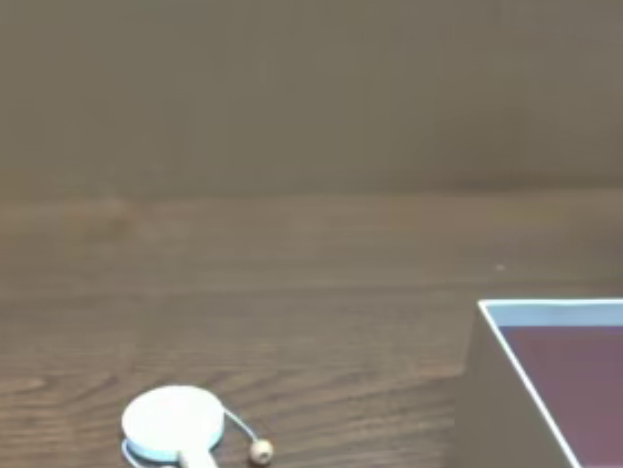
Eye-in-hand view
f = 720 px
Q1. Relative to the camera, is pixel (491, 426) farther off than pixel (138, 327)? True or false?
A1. false

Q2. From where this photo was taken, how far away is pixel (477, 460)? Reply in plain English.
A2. By my estimate, pixel (477, 460) is 299 millimeters from the camera.

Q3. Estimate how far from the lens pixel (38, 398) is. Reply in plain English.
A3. From where the picture was taken, pixel (38, 398) is about 362 millimeters away.

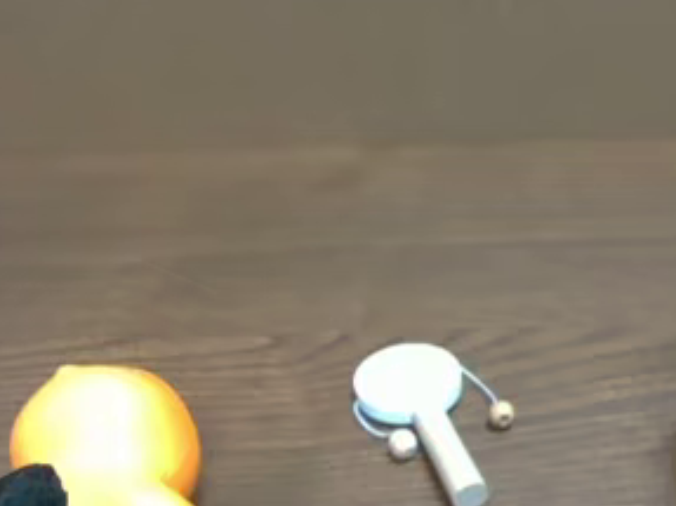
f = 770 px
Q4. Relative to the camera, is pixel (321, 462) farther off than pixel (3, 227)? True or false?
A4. false

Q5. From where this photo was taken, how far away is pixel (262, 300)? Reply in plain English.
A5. By my estimate, pixel (262, 300) is 440 millimeters from the camera.

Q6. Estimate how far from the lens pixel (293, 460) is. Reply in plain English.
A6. From where the picture was taken, pixel (293, 460) is about 333 millimeters away.

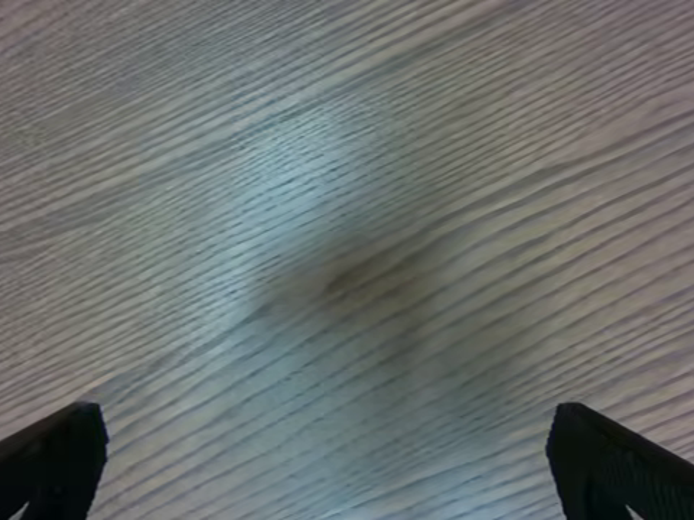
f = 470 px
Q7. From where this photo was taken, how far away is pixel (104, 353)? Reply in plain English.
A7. By my estimate, pixel (104, 353) is 248 millimeters from the camera.

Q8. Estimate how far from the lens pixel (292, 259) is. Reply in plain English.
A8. From where the picture was taken, pixel (292, 259) is about 246 millimeters away.

